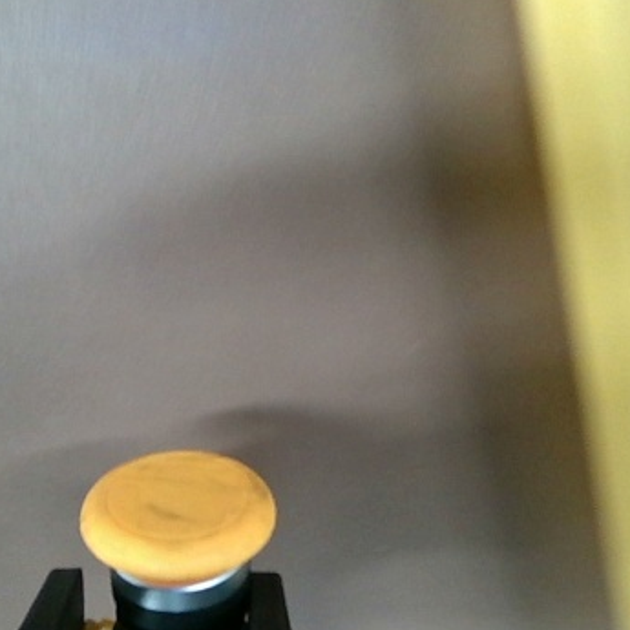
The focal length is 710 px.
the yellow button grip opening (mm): 39
